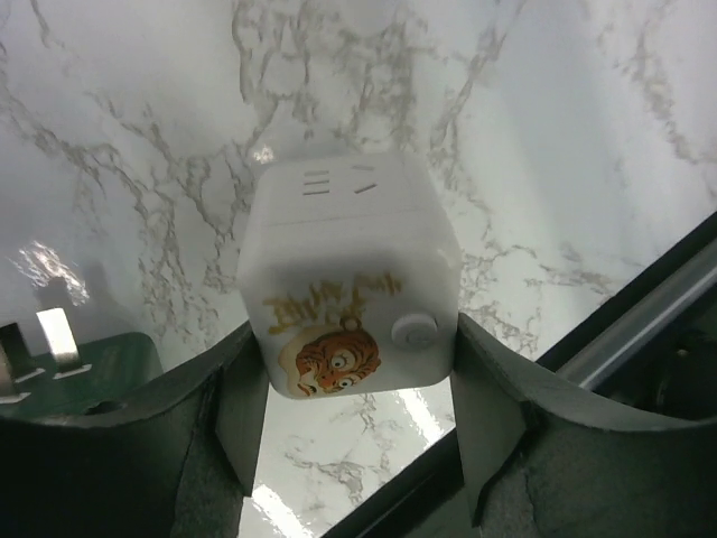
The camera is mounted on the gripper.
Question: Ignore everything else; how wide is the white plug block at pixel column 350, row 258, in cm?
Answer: Looks like 5.5 centimeters.

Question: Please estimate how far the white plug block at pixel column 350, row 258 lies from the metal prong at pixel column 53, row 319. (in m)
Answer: Roughly 0.102 meters.

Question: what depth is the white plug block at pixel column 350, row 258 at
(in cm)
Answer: 10.6 centimeters.

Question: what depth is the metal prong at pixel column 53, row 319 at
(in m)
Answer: Somewhere near 0.138 meters.

